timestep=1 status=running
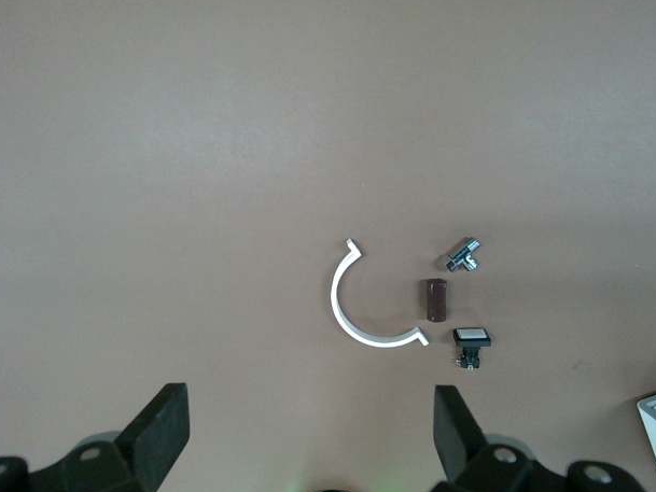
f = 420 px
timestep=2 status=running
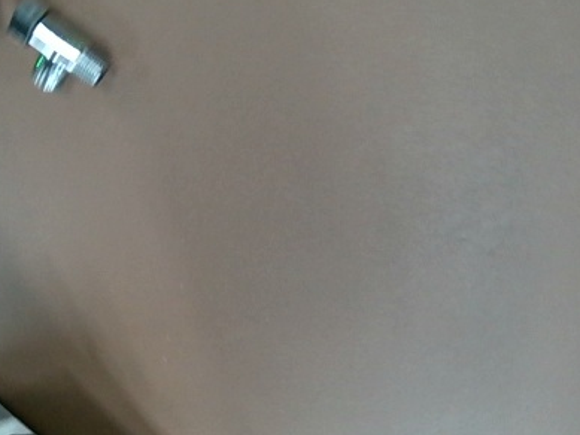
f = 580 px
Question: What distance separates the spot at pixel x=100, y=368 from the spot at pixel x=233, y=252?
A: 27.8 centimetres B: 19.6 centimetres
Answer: B: 19.6 centimetres

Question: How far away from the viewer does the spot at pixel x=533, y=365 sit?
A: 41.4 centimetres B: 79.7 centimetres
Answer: A: 41.4 centimetres

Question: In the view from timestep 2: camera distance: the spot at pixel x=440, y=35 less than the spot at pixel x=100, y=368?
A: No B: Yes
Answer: B: Yes

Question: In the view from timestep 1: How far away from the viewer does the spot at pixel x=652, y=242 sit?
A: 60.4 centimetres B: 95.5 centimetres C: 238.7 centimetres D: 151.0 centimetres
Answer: A: 60.4 centimetres

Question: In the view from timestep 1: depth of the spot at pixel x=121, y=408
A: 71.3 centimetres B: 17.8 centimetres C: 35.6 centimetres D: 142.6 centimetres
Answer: A: 71.3 centimetres

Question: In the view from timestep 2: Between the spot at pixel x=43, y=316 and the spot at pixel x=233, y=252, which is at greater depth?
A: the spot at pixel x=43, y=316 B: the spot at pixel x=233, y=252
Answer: A: the spot at pixel x=43, y=316

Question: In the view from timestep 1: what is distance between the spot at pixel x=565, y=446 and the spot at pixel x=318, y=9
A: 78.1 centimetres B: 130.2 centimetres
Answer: A: 78.1 centimetres

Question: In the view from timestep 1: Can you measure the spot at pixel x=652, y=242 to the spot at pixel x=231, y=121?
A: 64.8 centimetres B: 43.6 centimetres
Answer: A: 64.8 centimetres

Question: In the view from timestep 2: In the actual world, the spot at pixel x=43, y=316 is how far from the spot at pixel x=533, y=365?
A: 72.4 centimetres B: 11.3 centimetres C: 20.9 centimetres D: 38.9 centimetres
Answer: D: 38.9 centimetres

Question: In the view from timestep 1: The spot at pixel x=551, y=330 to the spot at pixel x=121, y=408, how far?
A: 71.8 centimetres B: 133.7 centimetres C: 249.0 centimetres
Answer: A: 71.8 centimetres

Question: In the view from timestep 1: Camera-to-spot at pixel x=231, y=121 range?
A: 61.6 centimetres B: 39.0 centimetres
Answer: A: 61.6 centimetres

